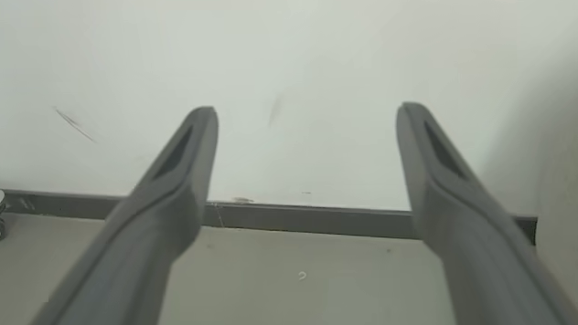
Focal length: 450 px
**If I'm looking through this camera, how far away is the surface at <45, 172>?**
I'd say 61.3 centimeters.

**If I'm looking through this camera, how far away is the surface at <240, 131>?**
I'd say 49.0 centimeters.

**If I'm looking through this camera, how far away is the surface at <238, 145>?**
I'd say 50.7 centimeters.

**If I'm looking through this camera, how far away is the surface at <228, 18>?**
I'd say 40.0 centimeters.

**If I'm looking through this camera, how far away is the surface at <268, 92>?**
I'd say 44.7 centimeters.

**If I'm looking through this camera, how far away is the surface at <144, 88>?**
I'd say 47.7 centimeters.

